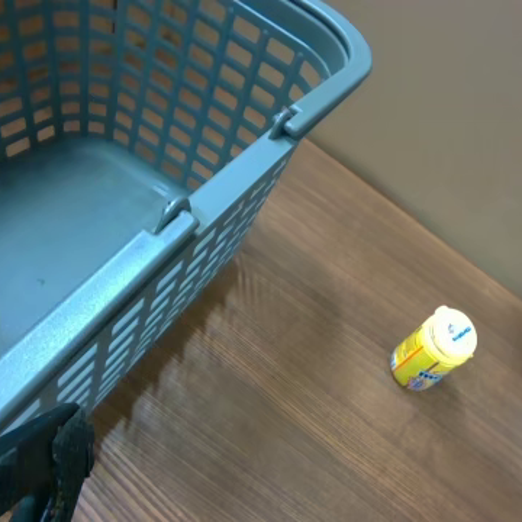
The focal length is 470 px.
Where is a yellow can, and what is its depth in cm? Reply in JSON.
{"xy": [437, 347], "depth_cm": 46.7}
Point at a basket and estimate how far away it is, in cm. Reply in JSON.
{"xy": [86, 128], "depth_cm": 51.6}
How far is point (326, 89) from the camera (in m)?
0.300
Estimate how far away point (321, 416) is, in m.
0.470
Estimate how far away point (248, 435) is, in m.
0.431
